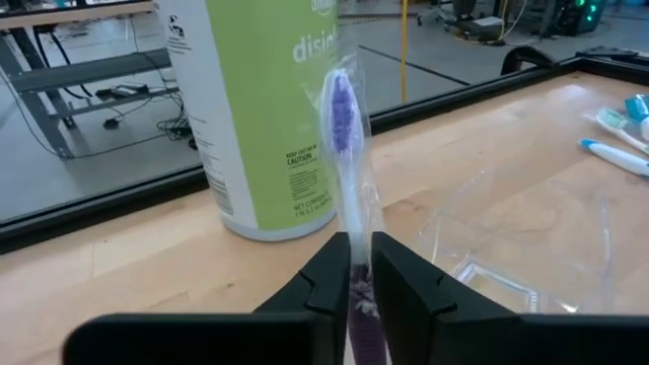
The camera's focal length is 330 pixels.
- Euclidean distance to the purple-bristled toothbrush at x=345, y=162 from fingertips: 27 mm
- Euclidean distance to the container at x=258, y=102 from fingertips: 112 mm
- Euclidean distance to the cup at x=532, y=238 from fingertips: 195 mm
